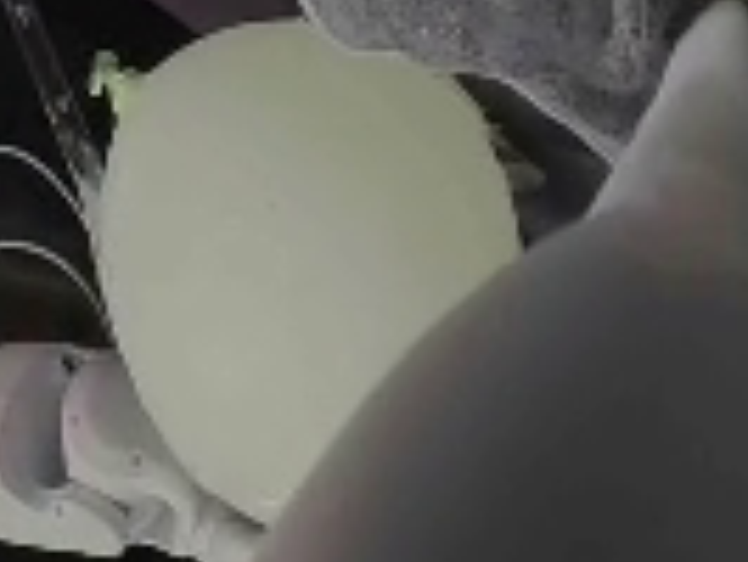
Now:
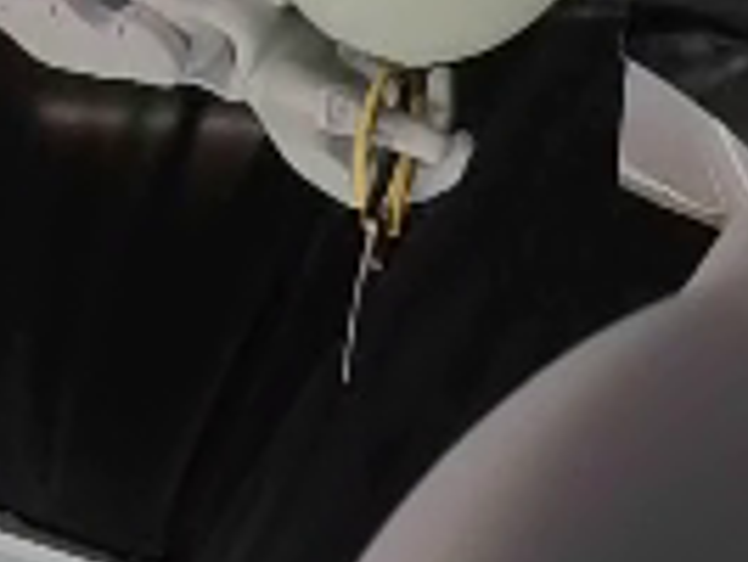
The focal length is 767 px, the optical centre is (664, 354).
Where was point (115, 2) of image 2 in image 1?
[51, 481]
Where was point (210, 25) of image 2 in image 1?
[147, 493]
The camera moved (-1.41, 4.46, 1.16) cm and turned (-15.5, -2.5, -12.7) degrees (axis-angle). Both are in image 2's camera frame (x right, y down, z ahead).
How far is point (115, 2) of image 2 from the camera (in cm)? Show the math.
Same point in image 1: (51, 481)
Lens distortion: too large to triangulate
Estimated depth ≈ 38.0 cm
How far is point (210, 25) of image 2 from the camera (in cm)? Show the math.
Same point in image 1: (147, 493)
Lens distortion: too large to triangulate
Estimated depth ≈ 37.8 cm
